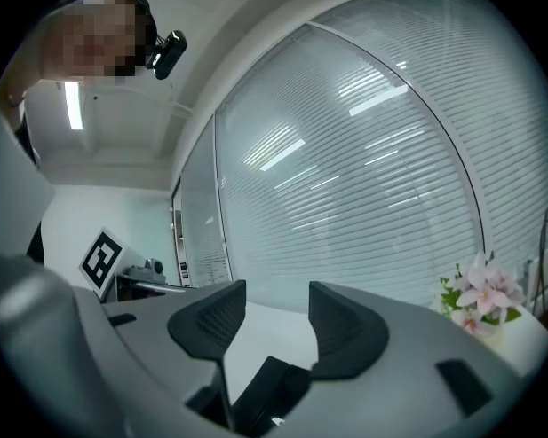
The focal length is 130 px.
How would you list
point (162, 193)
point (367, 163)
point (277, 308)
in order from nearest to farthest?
point (367, 163), point (277, 308), point (162, 193)

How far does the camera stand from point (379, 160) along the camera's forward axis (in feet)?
1.018

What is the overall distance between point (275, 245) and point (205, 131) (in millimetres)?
1284

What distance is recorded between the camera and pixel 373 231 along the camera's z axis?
331mm

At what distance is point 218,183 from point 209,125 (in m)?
0.723

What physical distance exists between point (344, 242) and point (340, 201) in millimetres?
127

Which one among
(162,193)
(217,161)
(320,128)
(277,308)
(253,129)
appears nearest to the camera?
(320,128)

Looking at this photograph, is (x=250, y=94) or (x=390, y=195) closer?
(x=390, y=195)

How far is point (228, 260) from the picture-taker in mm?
753

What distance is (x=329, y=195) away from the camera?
412 mm

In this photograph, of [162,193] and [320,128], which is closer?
[320,128]

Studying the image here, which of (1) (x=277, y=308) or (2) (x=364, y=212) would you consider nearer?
(2) (x=364, y=212)

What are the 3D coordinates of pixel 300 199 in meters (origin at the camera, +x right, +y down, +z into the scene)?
(0.097, -0.069, 0.479)

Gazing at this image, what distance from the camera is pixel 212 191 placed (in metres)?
0.890

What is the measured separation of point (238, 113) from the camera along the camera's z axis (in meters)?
0.749

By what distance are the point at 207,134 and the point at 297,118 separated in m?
0.980

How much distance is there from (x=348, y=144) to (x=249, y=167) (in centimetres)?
46.8

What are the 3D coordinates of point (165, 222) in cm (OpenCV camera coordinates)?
(-181.9, 7.1, 189.9)

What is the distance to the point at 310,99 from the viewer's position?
1.423ft

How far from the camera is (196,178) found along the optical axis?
3.688ft

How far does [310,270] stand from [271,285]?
0.212 meters

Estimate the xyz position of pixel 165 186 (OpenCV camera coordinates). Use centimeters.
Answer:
(-209.5, -62.4, 214.7)

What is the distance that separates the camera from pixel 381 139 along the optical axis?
29.9 cm
